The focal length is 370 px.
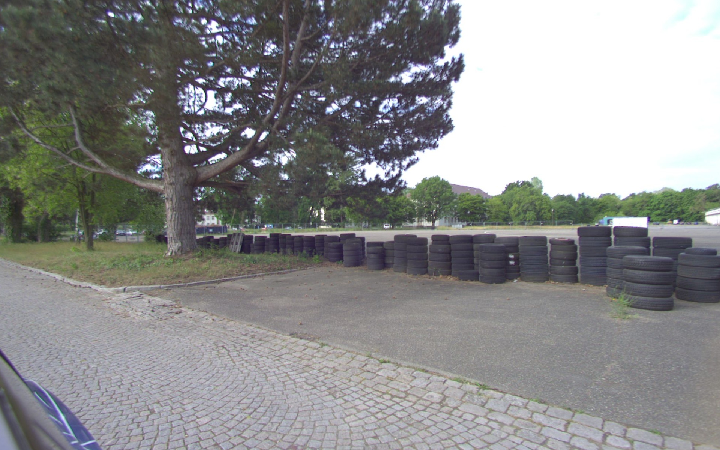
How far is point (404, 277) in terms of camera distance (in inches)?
428

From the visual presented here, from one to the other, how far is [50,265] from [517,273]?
1708 centimetres

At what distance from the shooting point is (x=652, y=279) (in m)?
5.92

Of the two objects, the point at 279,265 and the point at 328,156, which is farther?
the point at 279,265

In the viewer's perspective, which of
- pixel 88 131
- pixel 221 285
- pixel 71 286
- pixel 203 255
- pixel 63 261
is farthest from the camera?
pixel 88 131

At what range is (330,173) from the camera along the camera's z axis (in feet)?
31.2

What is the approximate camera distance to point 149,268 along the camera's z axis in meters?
11.2

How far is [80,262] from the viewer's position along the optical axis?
14883 mm

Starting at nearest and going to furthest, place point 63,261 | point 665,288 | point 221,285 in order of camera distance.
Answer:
1. point 665,288
2. point 221,285
3. point 63,261

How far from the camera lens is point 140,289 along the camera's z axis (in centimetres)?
914

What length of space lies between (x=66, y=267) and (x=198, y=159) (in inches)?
249

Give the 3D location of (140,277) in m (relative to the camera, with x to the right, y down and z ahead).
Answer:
(-5.75, 1.41, 10.08)

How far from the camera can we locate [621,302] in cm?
668

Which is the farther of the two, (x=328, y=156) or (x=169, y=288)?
(x=169, y=288)

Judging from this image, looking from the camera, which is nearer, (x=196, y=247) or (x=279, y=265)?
(x=279, y=265)

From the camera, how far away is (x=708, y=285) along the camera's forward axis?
6455 millimetres

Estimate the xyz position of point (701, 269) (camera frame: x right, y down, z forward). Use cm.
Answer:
(609, 78, 657)

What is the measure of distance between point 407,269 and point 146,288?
23.6 ft

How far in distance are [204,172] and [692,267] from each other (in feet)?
44.6

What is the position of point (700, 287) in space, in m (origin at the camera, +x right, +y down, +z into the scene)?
(6.05, 1.09, 6.54)

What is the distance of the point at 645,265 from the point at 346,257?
8.94 metres

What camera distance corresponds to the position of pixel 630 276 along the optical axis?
6187mm

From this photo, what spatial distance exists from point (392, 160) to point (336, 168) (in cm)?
486
